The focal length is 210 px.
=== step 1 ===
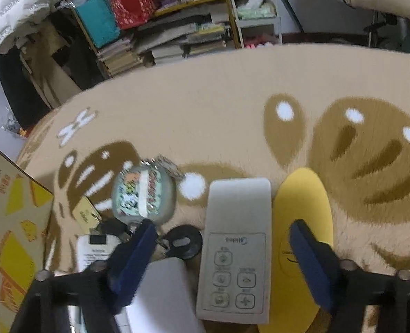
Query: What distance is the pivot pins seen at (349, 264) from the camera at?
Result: ~63 mm
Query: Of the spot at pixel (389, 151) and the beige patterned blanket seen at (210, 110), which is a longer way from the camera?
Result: the beige patterned blanket seen at (210, 110)
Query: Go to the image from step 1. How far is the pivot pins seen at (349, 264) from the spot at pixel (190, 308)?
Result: ~103 mm
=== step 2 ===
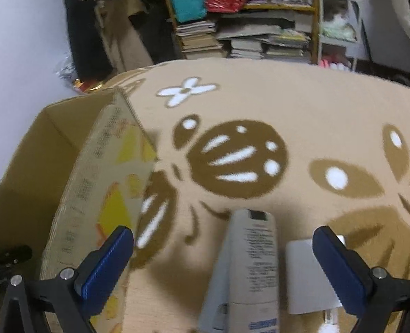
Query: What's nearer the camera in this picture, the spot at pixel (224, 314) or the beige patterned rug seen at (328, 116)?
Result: the spot at pixel (224, 314)
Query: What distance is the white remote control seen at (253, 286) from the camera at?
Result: ~135 mm
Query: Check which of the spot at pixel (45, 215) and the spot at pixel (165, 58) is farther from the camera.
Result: the spot at pixel (165, 58)
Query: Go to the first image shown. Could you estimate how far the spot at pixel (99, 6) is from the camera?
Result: ~627 mm
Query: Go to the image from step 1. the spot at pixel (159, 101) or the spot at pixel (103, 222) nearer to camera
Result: the spot at pixel (103, 222)
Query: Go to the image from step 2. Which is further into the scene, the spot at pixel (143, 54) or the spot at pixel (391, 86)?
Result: the spot at pixel (143, 54)
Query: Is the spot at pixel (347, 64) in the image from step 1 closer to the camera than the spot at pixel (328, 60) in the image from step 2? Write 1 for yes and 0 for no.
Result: 1
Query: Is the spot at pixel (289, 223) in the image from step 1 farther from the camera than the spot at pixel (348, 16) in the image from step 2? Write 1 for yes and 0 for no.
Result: 0
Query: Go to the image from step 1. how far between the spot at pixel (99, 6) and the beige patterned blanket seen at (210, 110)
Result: ~848 mm
